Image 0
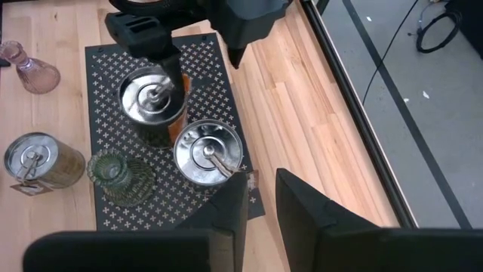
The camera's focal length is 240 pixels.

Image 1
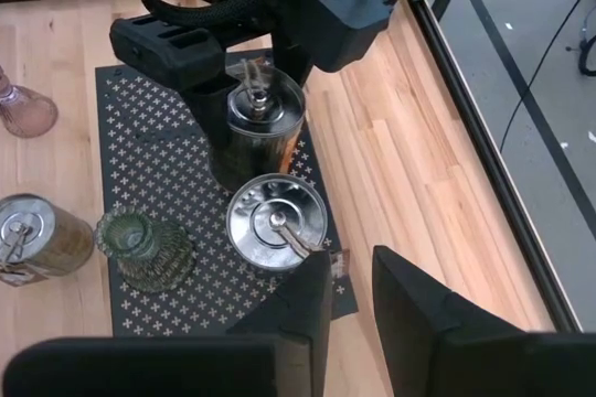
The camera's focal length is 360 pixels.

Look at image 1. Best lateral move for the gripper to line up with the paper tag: left.
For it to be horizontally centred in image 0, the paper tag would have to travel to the right.
